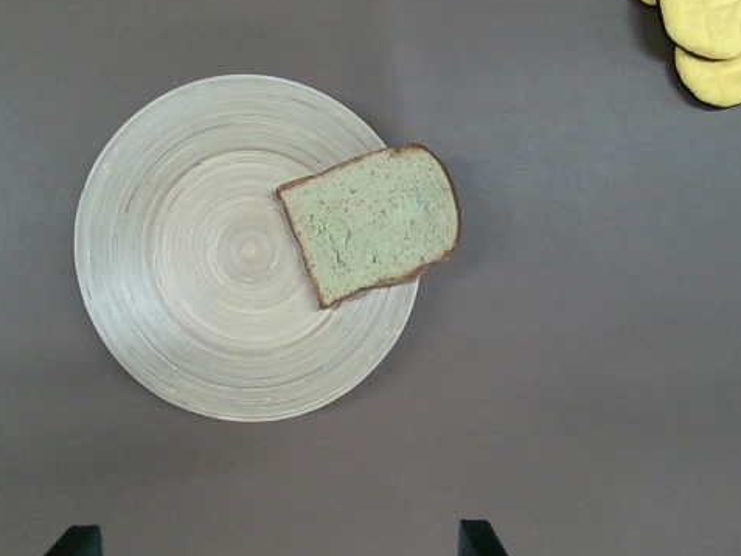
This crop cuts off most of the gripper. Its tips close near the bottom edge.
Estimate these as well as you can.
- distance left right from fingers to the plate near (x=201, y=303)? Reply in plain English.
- That's 10.2 centimeters left.
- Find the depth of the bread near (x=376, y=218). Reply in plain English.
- The depth is 51.1 centimeters.
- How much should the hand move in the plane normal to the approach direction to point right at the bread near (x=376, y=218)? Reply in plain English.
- It needs 5.6 centimeters right and 10.6 centimeters up.
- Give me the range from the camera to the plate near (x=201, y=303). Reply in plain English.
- I'd estimate 55.7 centimeters.
